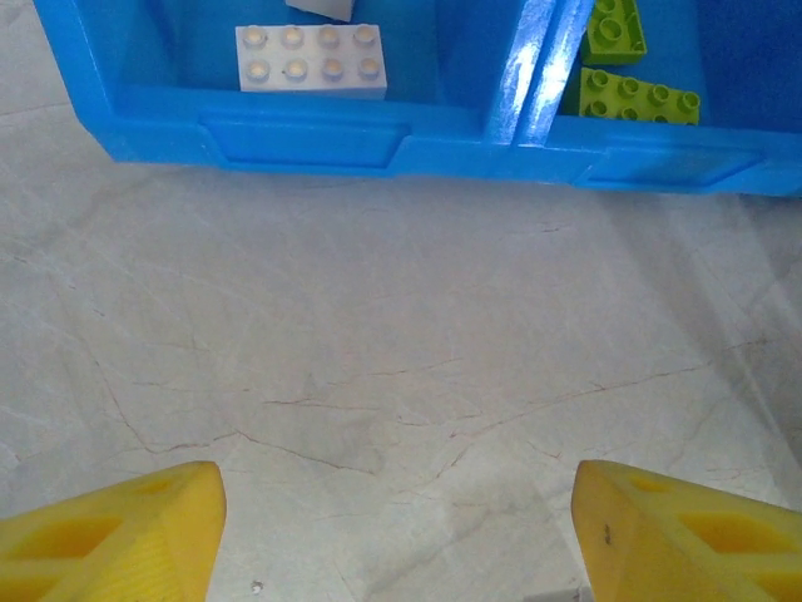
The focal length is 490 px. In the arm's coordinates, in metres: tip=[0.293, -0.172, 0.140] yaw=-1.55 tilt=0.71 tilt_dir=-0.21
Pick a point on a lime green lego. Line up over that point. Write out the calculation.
Lime green lego: pixel (614, 40)
Spot straight below the gripper: (341, 449)
Offset right in the picture ~ 0.132 m
Offset up in the picture ~ 0.199 m
Picture right, in the arm's axes = (cos(yaw), sin(yaw)) = (cos(-1.55), sin(-1.55)) = (0.021, -1.000)
Picture up, in the arm's axes = (-sin(yaw), cos(yaw)) = (1.000, 0.021)
Move = offset right * picture right + offset up * picture up = 0.132 * (0.021, -1.000) + 0.199 * (1.000, 0.021) = (0.202, -0.128) m
New position = tip + move = (0.293, -0.172) + (0.202, -0.128) = (0.495, -0.300) m
Length of the move = sqrt(0.202**2 + (-0.128)**2) = 0.239 m
Lined up before the move (within 0.02 m)? 0.239 >= 0.02, so no
